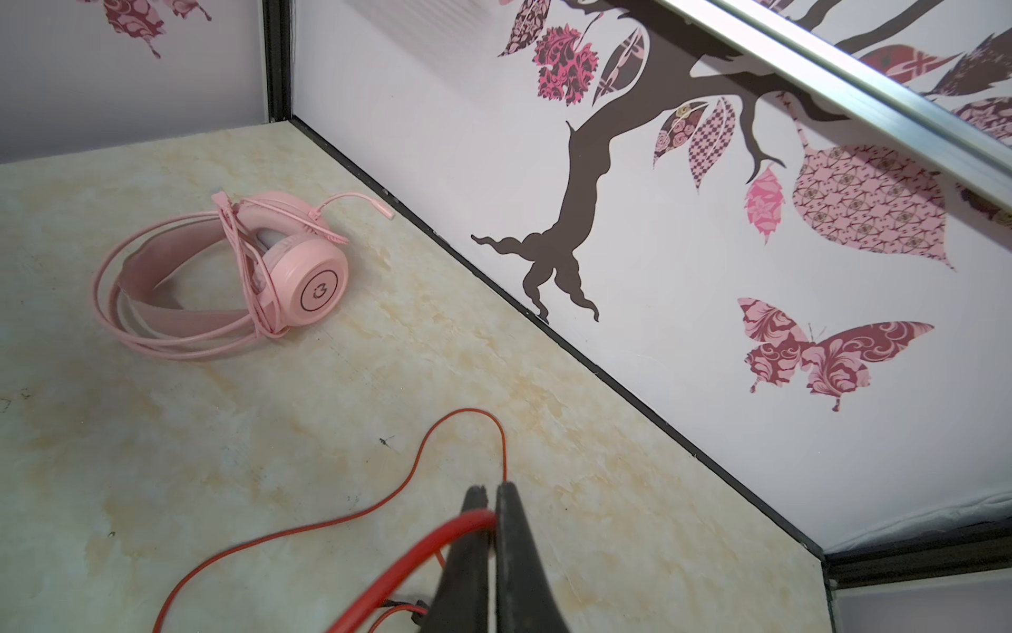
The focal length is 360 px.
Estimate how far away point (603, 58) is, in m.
0.423
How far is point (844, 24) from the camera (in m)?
0.314
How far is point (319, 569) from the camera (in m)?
0.300
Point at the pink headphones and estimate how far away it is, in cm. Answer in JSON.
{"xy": [293, 273], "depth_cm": 36.5}
